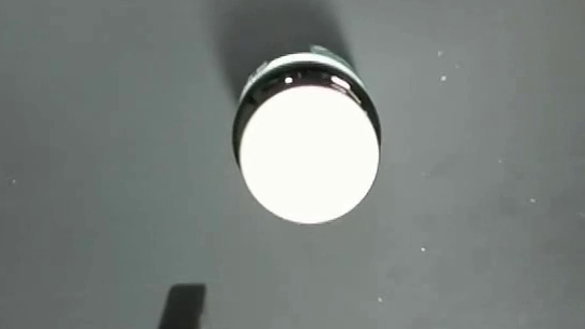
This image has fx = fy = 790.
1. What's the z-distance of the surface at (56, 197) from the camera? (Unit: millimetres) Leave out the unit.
440
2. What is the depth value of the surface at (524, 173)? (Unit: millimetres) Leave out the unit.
441
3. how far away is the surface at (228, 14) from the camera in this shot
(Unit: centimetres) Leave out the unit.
41.7
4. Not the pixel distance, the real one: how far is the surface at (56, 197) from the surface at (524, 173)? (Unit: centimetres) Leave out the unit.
26.0
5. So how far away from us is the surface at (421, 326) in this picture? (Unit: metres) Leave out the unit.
0.464
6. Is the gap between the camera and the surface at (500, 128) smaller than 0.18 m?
No.
